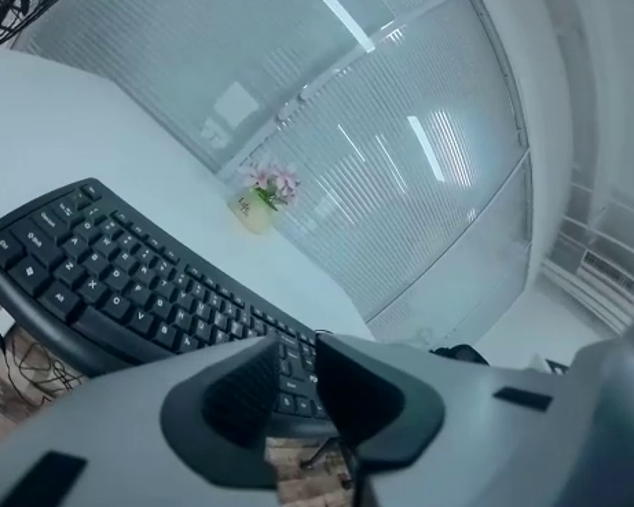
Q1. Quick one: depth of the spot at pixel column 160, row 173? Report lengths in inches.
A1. It's roughly 10.9 in from the lens.

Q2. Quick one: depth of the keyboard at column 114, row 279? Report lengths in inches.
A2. It's roughly 4.0 in from the lens.

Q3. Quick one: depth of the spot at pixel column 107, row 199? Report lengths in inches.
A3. It's roughly 5.0 in from the lens.

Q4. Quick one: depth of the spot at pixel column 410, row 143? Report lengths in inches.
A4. It's roughly 28.5 in from the lens.

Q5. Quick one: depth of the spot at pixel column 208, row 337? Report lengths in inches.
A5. It's roughly 5.7 in from the lens.

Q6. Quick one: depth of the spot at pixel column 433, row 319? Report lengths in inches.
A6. It's roughly 54.3 in from the lens.

